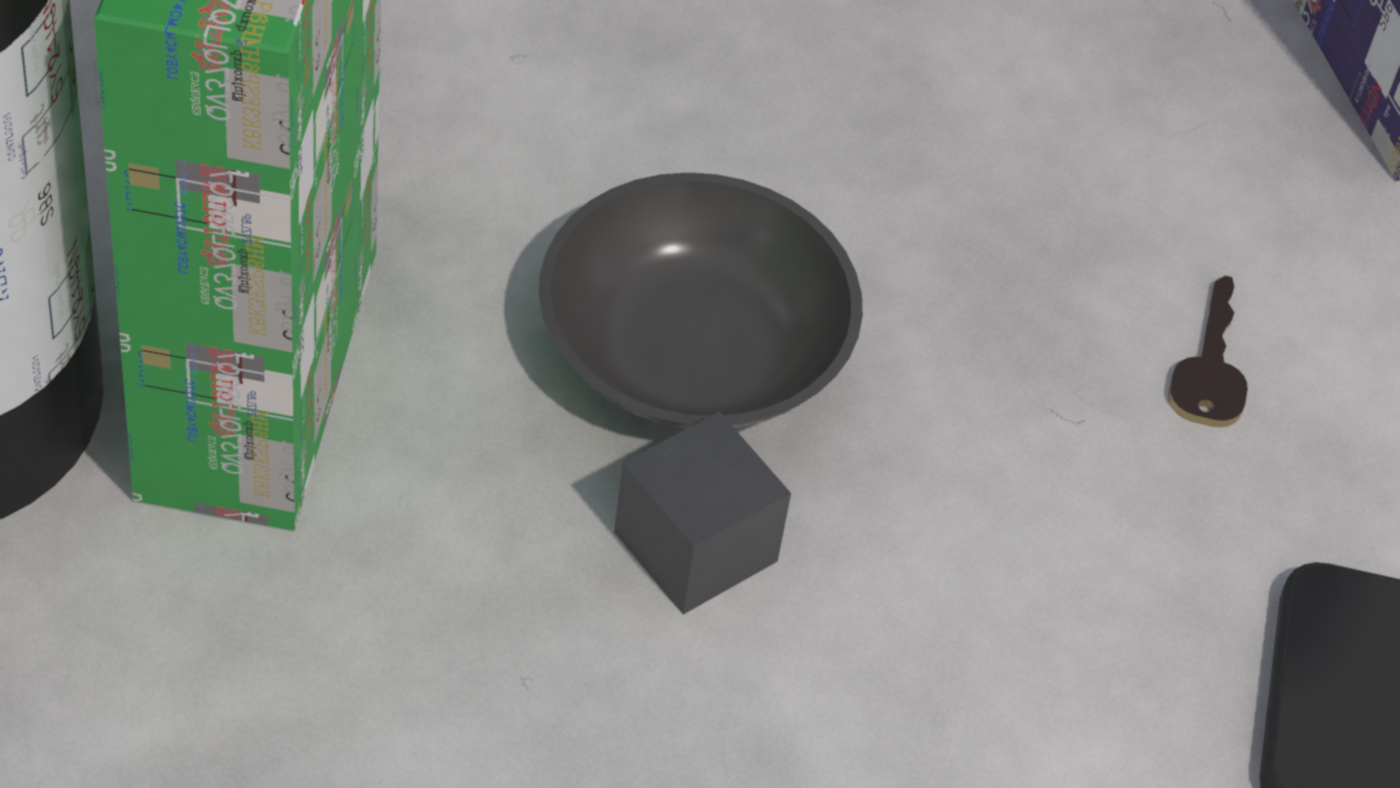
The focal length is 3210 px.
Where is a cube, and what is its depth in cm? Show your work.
Position in the image: (701, 512)
Edges: (663, 442), (741, 581)
Size in pixels = √((741 - 663)² + (581 - 442)²) = 159 px
Actual size ≈ 4.0 cm
Depth = focal length · actual size / size in pixels = 3210 · 4.0 / 159 = 80.8 cm
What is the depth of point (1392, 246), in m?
0.877
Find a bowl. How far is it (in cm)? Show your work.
Position in the image: (700, 299)
Edges: (540, 303), (861, 297)
Size in pixels = √((861 - 540)² + (303 - 297)²) = 321 px
Actual size ≈ 8.2 cm
Depth = focal length · actual size / size in pixels = 3210 · 8.2 / 321 = 82.0 cm
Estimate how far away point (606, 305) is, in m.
0.832
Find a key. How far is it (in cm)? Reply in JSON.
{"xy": [1211, 371], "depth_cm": 84.0}
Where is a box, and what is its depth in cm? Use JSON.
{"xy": [237, 236], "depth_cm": 70.0}
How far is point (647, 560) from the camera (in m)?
0.785
